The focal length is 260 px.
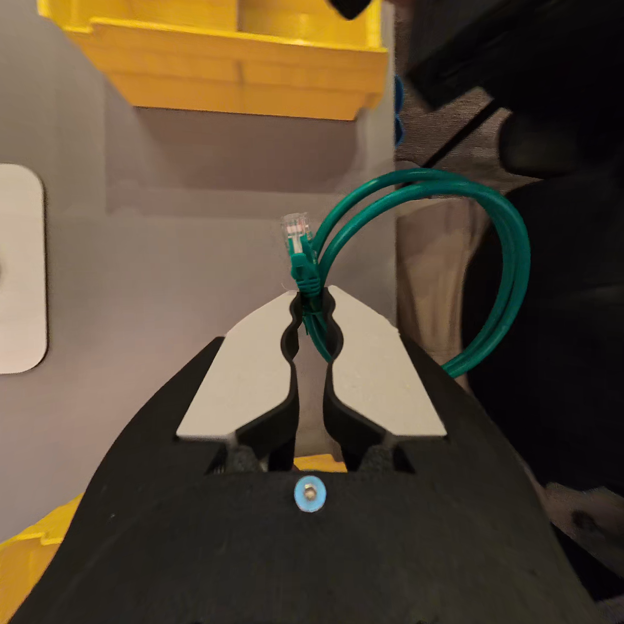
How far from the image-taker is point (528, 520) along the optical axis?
4.9cm

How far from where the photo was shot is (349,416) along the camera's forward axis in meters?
0.067

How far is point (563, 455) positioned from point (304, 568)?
370mm

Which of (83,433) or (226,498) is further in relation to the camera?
(83,433)

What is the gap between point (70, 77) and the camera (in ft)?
0.977

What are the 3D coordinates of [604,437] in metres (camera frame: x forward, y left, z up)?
(0.233, -0.261, -0.112)

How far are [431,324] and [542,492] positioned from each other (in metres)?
0.262

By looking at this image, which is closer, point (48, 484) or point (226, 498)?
point (226, 498)

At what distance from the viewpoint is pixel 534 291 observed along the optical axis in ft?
0.835

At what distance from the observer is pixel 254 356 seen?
3.35 inches

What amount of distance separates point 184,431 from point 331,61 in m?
0.321

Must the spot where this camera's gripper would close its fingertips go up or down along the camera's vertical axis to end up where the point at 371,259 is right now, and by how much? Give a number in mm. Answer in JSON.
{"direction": "up", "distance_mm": 57}

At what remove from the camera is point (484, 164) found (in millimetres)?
1116

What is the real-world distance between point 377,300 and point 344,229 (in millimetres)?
217

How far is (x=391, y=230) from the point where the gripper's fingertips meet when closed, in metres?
0.241

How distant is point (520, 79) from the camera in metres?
0.257

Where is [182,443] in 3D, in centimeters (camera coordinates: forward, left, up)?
(6.1, 3.0, -3.1)

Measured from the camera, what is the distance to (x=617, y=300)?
0.204 m

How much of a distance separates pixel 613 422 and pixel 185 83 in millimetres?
509

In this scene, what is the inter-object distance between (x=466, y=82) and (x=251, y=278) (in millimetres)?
260

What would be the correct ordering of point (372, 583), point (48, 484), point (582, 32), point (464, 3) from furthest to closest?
point (48, 484) > point (582, 32) > point (464, 3) > point (372, 583)

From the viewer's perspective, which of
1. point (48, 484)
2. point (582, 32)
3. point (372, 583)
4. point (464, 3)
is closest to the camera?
point (372, 583)

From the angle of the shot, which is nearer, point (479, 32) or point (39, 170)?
point (479, 32)

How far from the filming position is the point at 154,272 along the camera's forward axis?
0.305 metres

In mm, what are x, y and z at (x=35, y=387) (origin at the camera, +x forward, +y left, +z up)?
(289, 306, -84)

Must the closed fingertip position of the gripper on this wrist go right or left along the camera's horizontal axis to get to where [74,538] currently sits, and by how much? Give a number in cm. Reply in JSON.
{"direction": "left", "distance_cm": 4.2}

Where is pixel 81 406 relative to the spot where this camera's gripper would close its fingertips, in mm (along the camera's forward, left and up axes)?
(152, 259, -116)
